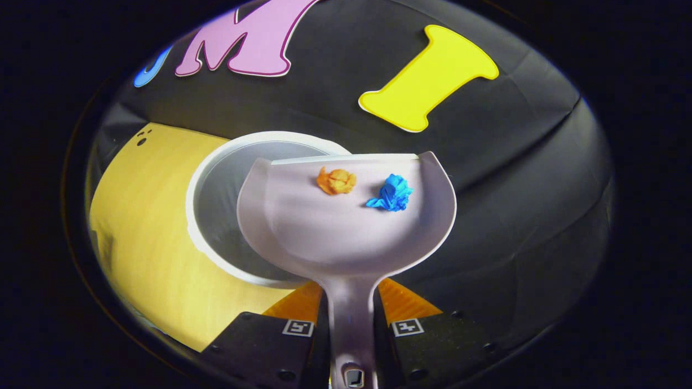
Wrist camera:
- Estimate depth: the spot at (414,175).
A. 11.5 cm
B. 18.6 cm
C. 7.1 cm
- B
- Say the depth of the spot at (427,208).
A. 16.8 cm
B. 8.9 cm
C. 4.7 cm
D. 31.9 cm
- A
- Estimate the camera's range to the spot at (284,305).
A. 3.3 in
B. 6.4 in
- A
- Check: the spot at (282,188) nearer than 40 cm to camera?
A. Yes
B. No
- A
